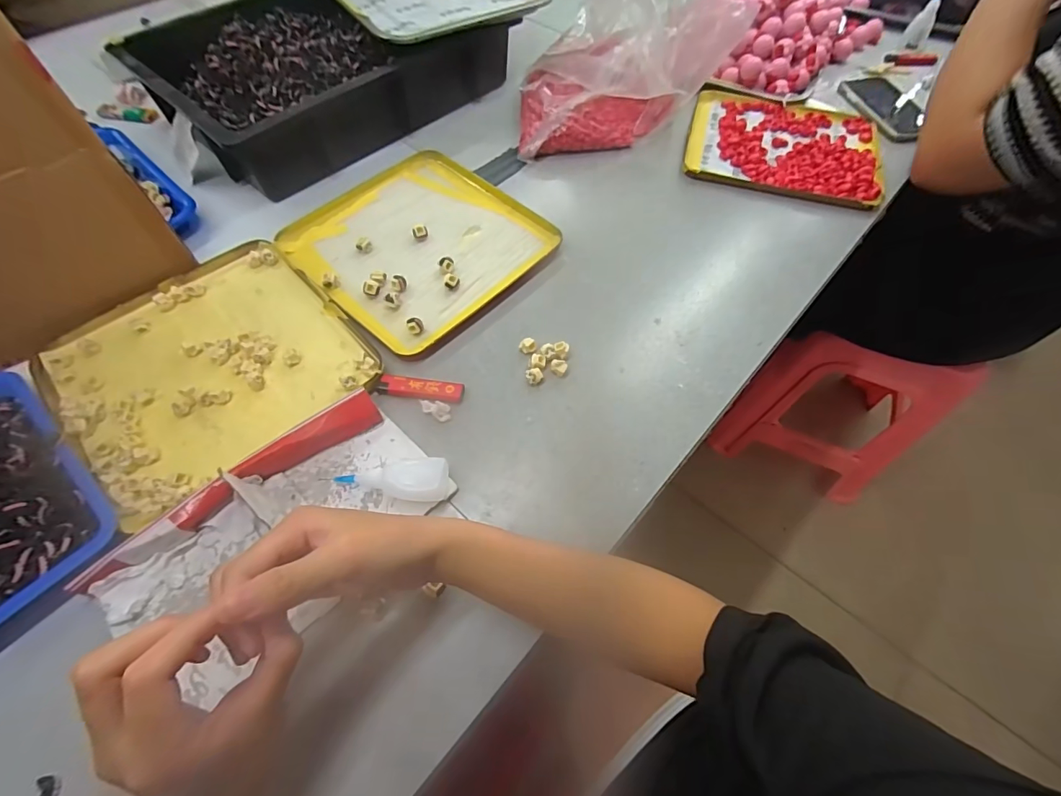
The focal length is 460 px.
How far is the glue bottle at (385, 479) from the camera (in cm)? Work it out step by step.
Opposite edges: (330, 479), (451, 480)
Physical span ≈ 9.8 cm
Span in pixels = sqrt((451 - 330)^2 + (480 - 479)^2) = 121 px
Depth = focal length * physical span / span in pixels = 460 * 9.8 / 121 = 37.3 cm
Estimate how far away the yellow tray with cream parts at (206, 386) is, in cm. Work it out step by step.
Opposite edges: (77, 450), (324, 294)
Physical span ≈ 27.8 cm
Span in pixels = sqrt((324 - 77)^2 + (450 - 294)^2) = 292 px
Depth = focal length * physical span / span in pixels = 460 * 27.8 / 292 = 43.8 cm
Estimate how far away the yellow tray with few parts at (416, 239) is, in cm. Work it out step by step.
Opposite edges: (340, 308), (492, 185)
Physical span ≈ 22.5 cm
Span in pixels = sqrt((492 - 340)^2 + (308 - 185)^2) = 196 px
Depth = focal length * physical span / span in pixels = 460 * 22.5 / 196 = 52.8 cm
